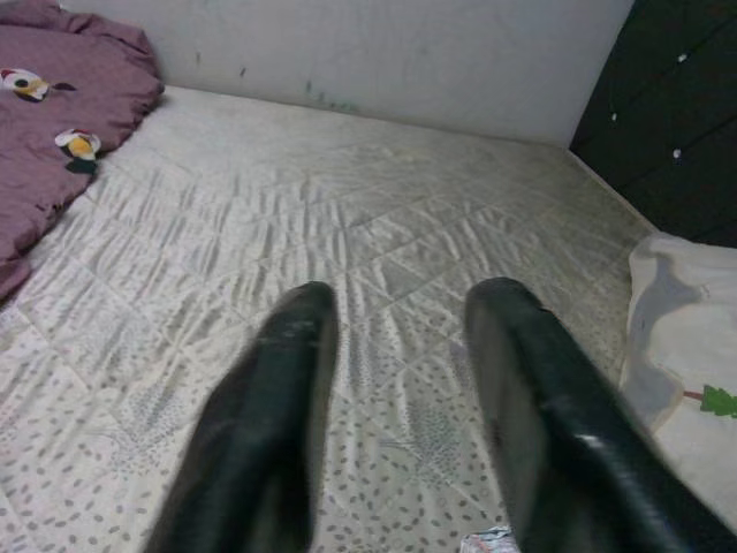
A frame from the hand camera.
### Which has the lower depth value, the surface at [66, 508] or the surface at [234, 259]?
The surface at [66, 508].

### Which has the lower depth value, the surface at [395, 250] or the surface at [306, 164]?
The surface at [395, 250].

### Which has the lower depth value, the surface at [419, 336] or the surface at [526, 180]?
The surface at [419, 336].

